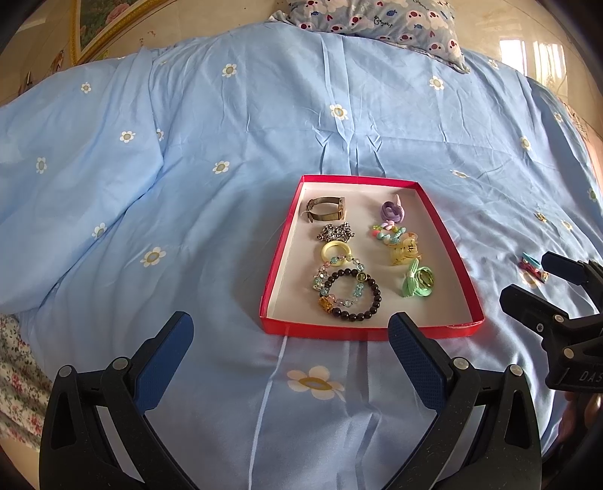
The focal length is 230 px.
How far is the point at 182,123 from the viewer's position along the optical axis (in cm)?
57.5

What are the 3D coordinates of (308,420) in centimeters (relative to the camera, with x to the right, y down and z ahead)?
(1.1, 10.8, 11.6)

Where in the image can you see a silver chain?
(335, 232)

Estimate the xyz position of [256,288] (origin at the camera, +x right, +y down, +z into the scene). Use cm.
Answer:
(-3.7, 4.3, 24.6)

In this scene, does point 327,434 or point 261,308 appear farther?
point 261,308

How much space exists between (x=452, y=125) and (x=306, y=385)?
664 millimetres

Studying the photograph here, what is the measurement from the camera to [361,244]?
0.941 ft

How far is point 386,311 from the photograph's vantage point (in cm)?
20.7

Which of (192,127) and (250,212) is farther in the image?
(192,127)

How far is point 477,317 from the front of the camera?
16.3 cm

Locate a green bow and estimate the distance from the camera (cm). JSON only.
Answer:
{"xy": [416, 283], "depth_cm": 20.8}

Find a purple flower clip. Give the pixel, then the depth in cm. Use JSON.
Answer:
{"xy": [392, 210], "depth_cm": 31.9}

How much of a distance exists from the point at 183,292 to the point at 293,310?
0.482 ft

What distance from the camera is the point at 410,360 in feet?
0.26

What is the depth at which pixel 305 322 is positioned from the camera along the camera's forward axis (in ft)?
0.69

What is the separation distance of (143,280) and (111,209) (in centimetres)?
30.2

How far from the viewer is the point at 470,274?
0.22m

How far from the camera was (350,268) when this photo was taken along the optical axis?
0.839 ft

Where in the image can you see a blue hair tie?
(533, 270)

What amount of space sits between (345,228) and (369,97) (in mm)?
417

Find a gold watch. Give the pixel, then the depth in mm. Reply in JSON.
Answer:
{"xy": [325, 209], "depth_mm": 350}

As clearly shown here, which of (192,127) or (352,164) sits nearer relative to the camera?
(352,164)

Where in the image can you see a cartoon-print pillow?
[377,22]
